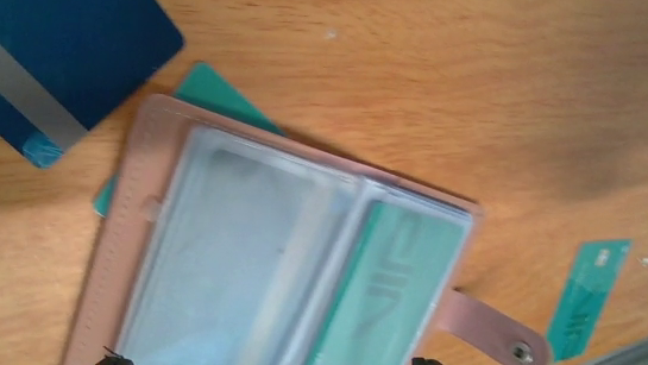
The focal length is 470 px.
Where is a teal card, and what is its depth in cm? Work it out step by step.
Location: (597, 264)
Endpoints: (555, 359), (607, 242)
Size in pixels = √((607 − 555)² + (359 − 242)²) = 128 px
Actual size ≈ 8.1 cm
Distance from the camera = focal length × actual size / size in pixels = 470 × 8.1 / 128 = 29.7 cm
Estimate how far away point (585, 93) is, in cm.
21.4
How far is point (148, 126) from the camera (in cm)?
13.4
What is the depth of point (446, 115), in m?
0.182
